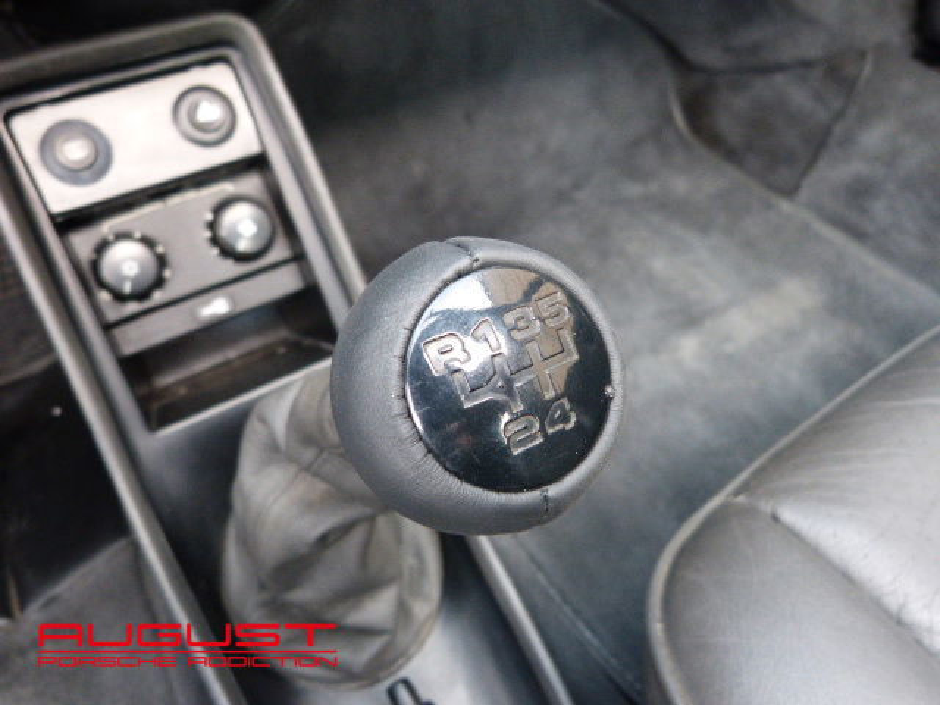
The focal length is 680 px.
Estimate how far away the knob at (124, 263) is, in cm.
30.3
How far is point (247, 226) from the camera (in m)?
0.328
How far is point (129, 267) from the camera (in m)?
0.295
